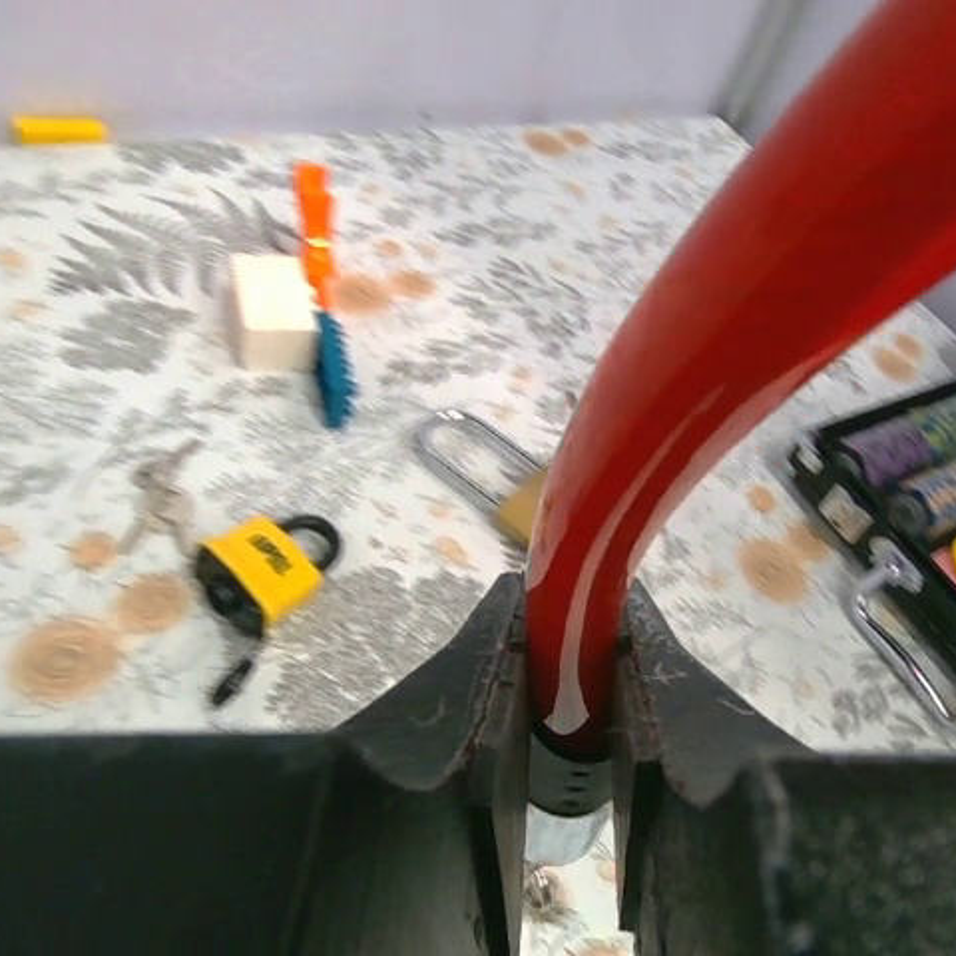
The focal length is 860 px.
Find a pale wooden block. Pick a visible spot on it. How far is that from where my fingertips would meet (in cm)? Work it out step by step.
Where the fingertips would meet: at (571, 595), depth ≈ 14.9 cm
Pale wooden block: at (271, 287), depth ≈ 48.5 cm
Forward = object depth − fingertip depth = 48.5 − 14.9 = 33.6 cm
Right of the fingertips ≈ -17.5 cm
Down from the fingertips ≈ -13.2 cm
Straight-line distance = √(forward² + right² + down²) = √(33.6² + (-17.5)² + (-13.2)²) = 40.1 cm
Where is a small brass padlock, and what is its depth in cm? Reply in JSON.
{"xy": [512, 508], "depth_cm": 46.1}
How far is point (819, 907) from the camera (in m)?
0.03
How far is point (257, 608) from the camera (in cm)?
36.8
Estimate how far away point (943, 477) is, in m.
0.55
